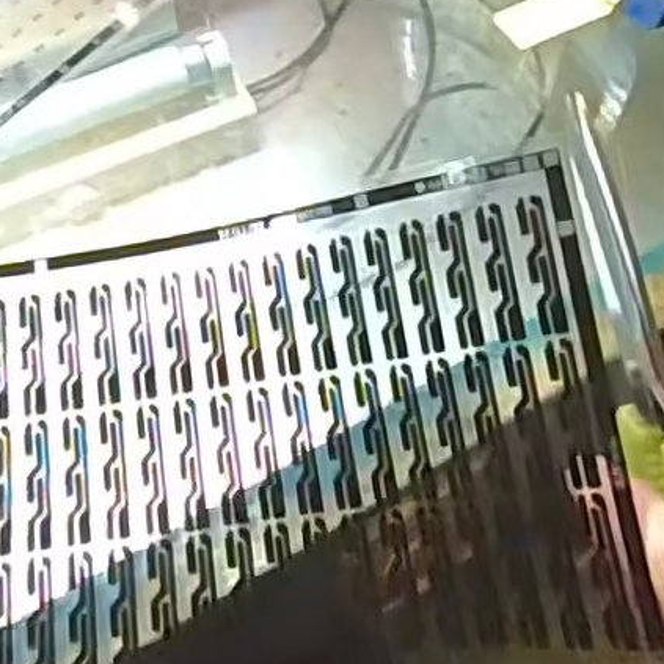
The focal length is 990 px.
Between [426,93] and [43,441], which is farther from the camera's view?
[426,93]

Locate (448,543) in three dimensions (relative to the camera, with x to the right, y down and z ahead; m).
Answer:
(0.034, 0.061, 0.312)

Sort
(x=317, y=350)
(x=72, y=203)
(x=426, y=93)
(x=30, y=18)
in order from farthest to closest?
(x=426, y=93)
(x=72, y=203)
(x=30, y=18)
(x=317, y=350)

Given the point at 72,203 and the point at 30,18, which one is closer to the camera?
the point at 30,18

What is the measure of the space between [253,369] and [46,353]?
0.074 metres

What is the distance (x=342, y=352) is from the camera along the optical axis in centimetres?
32.2

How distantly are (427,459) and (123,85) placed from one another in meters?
0.267

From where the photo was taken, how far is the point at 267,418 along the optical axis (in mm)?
333

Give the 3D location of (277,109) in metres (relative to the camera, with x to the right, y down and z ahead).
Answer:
(-0.031, -0.128, 0.558)

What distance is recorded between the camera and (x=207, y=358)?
1.116 ft

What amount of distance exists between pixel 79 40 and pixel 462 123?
0.259 metres

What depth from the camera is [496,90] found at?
56.1 cm

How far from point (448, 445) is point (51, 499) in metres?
0.134

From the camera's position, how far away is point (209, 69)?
495mm

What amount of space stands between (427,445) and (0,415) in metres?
0.146

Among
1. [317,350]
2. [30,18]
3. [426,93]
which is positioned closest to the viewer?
[317,350]

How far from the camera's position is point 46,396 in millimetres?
345

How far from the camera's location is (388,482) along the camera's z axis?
1.039 ft

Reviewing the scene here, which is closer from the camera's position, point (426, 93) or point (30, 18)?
point (30, 18)

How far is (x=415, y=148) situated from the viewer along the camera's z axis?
55.0 centimetres

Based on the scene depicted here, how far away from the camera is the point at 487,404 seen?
0.303 metres

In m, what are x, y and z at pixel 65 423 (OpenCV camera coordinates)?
(-0.091, 0.030, 0.344)

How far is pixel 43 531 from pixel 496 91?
357 mm
